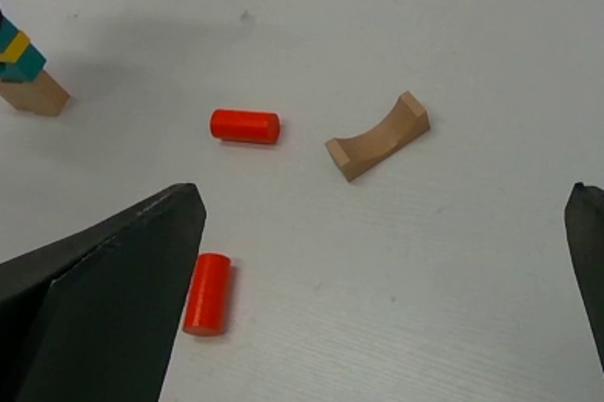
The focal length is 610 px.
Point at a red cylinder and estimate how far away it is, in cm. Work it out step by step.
Pixel: (210, 278)
Edge pixels: (201, 335), (216, 254)
Size in pixels = sqrt((216 - 201)**2 + (335 - 254)**2) = 82 px
True size ~ 5.2 cm
Distance = focal length * true size / size in pixels = 610 * 5.2 / 82 = 38.7 cm
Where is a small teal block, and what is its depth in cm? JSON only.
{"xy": [17, 72], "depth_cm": 49.3}
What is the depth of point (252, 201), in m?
0.457
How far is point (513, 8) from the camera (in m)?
0.516
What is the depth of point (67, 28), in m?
0.609
